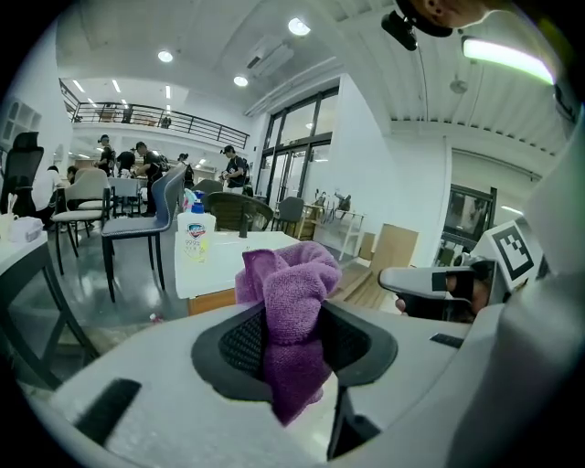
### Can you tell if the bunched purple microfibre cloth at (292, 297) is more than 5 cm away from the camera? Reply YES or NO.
YES

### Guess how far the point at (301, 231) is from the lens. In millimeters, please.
2681 mm

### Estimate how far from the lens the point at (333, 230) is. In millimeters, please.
2642 mm

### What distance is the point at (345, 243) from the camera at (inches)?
77.9 in

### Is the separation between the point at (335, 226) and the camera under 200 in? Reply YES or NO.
YES

